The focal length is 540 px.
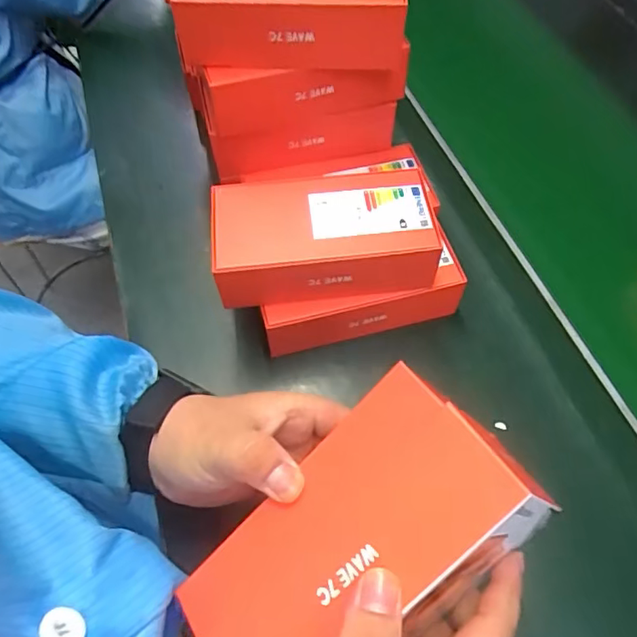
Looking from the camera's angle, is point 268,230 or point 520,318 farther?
point 520,318

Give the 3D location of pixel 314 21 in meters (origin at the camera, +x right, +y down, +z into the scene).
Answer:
(-0.003, -0.230, 0.410)

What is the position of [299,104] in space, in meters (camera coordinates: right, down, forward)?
(-0.017, -0.197, 0.488)

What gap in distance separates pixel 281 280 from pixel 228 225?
6.2 cm

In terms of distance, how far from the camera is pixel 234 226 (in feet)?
1.425

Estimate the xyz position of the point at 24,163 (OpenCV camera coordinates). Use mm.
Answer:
(-431, -229, 806)

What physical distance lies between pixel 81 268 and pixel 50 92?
57.7 centimetres

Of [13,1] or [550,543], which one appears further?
[13,1]

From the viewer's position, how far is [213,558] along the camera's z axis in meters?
0.303

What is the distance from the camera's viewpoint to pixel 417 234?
1.418 ft

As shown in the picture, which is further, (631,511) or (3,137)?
(3,137)

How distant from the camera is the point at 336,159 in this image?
0.552 meters

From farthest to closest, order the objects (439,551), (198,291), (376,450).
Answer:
(198,291) > (376,450) > (439,551)

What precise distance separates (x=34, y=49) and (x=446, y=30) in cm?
70.8

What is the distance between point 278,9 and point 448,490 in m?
0.367

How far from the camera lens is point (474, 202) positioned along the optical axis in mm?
600

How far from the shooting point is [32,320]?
38.5cm

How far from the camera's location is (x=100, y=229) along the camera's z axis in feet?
2.909

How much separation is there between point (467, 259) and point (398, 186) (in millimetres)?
137

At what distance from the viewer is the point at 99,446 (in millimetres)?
333

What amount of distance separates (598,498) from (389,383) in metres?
0.259

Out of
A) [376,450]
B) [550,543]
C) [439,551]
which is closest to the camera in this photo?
[439,551]

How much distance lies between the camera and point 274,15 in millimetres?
411
